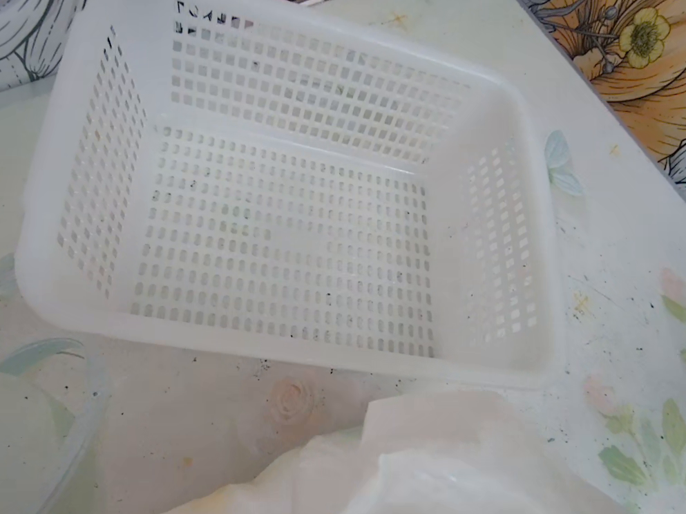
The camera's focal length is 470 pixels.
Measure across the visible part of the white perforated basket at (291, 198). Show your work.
True span ≈ 35.7 cm
Edges: (40, 136), (551, 209)
Span in pixels = √((551 - 40)² + (209 - 136)²) = 516 px
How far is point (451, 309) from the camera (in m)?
0.420
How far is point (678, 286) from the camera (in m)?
0.535
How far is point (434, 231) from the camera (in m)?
0.458
